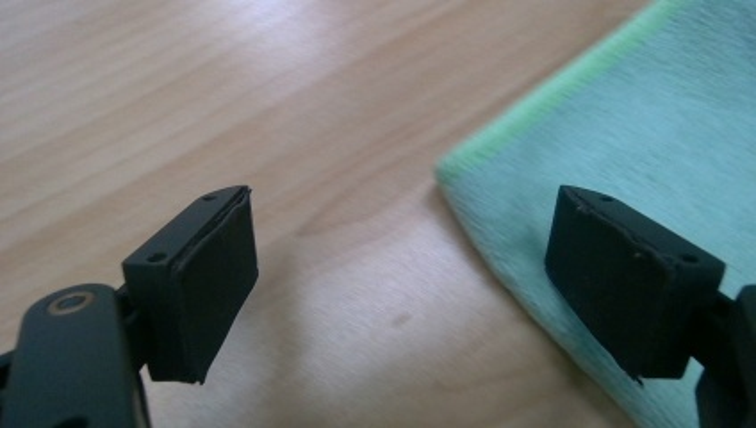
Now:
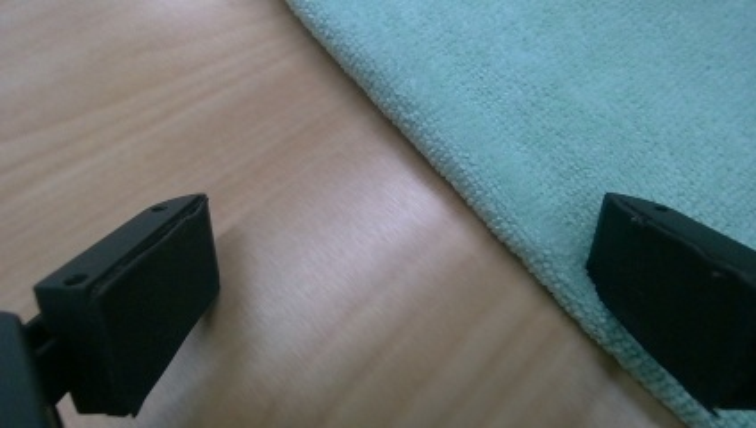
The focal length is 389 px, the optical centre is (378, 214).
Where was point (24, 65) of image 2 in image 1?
out of view
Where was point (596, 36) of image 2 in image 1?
out of view
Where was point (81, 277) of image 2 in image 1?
on the gripper
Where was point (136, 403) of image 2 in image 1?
on the gripper
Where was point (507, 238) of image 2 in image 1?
moved
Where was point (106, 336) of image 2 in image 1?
on the gripper
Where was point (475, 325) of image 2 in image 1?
out of view
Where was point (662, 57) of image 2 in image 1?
out of view
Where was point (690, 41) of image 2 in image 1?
out of view
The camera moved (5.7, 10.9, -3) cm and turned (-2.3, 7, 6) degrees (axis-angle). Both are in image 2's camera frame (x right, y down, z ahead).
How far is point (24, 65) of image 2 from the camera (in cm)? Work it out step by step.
Same point in image 1: out of view, so can't triangulate
Estimated depth ≈ 11.9 cm
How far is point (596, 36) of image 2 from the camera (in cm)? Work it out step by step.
Same point in image 1: out of view, so can't triangulate
Estimated depth ≈ 12.3 cm
